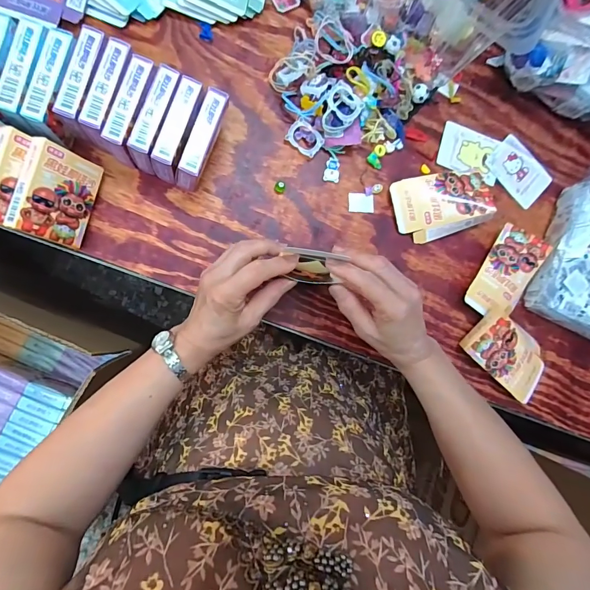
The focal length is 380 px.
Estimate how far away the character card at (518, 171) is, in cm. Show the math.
Endpoints: (496, 146), (540, 195)
Real span ≈ 9.1 cm
Span in the image = √((540 − 496)² + (195 − 146)²) = 66 px
Depth = focal length × real span ÷ span in the image = 380 × 9.1 ÷ 66 = 52.4 cm
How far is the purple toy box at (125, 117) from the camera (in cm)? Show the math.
Endpoints: (136, 55), (116, 158)
Real span ≈ 11.2 cm
Span in the image = √((136 − 116)² + (158 − 55)²) = 105 px
Depth = focal length × real span ÷ span in the image = 380 × 11.2 ÷ 105 = 40.5 cm
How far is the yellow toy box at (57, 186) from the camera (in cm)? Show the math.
Endpoints: (0, 180), (92, 210)
Real span ≈ 9.9 cm
Span in the image = √((92 − 0)² + (210 − 180)²) = 97 px
Depth = focal length × real span ÷ span in the image = 380 × 9.9 ÷ 97 = 38.8 cm
